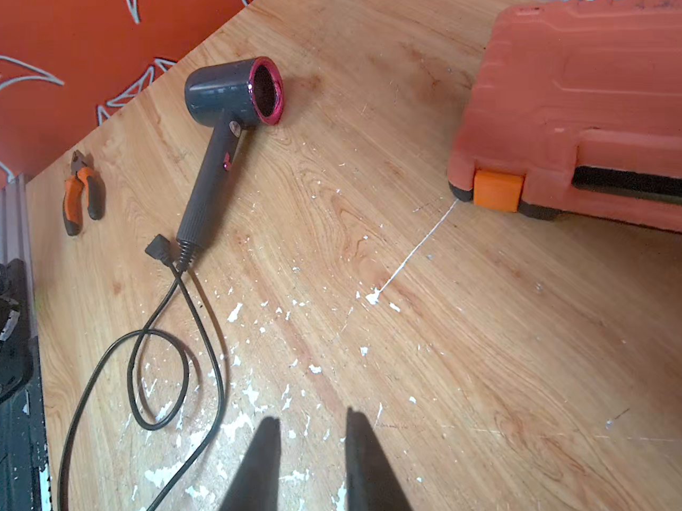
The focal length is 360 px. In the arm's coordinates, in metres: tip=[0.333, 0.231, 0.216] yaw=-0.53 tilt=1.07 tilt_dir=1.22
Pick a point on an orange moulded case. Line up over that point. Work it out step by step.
Orange moulded case: at (643, 86)
Going straight down, the gripper lands at: (404, 464)
Offset right in the image: about 0.210 m
Offset up in the image: about 0.218 m
Image right, in the arm's axes = (cos(yaw), sin(yaw)) = (cos(-0.53), sin(-0.53)) = (0.863, -0.506)
Image up, in the arm's axes = (-sin(yaw), cos(yaw)) = (0.506, 0.863)
Move = offset right * image right + offset up * image up = 0.210 * (0.863, -0.506) + 0.218 * (0.506, 0.863) = (0.292, 0.082) m
Target = tip + move = (0.333, 0.231) + (0.292, 0.082) = (0.625, 0.313) m
Distance to move = sqrt(0.292^2 + 0.082^2) = 0.303 m
Lined up already (within 0.02 m)? 0.303 >= 0.02, so no
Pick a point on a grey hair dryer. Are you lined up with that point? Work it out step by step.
Grey hair dryer: at (226, 91)
Going straight down, the gripper lands at: (404, 464)
Offset right in the image: about -0.155 m
Offset up in the image: about 0.358 m
Image right, in the arm's axes = (cos(yaw), sin(yaw)) = (cos(-0.53), sin(-0.53)) = (0.863, -0.506)
Image up, in the arm's axes = (-sin(yaw), cos(yaw)) = (0.506, 0.863)
Move = offset right * image right + offset up * image up = -0.155 * (0.863, -0.506) + 0.358 * (0.506, 0.863) = (0.047, 0.387) m
Target = tip + move = (0.333, 0.231) + (0.047, 0.387) = (0.380, 0.618) m
Distance to move = sqrt(0.047^2 + 0.387^2) = 0.390 m
Lined up (within 0.02 m)? 0.390 >= 0.02, so no
